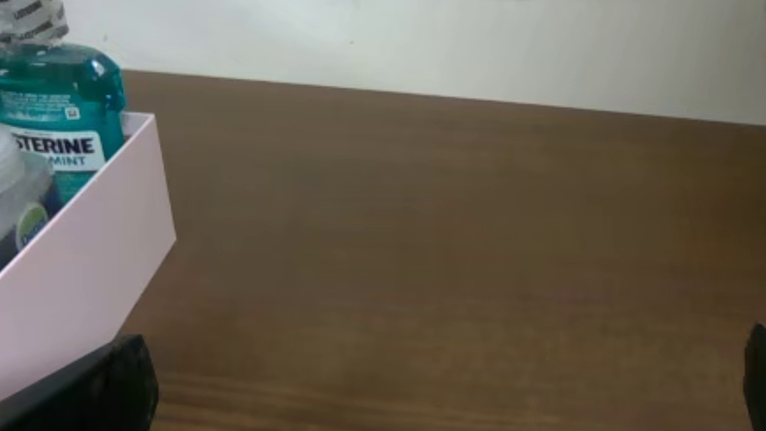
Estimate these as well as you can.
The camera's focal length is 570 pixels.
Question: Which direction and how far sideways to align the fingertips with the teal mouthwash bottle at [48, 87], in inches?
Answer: left by 7.6 in

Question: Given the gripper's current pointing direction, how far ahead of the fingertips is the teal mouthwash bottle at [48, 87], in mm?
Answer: 203 mm

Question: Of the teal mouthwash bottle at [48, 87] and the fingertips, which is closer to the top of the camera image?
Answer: the teal mouthwash bottle at [48, 87]

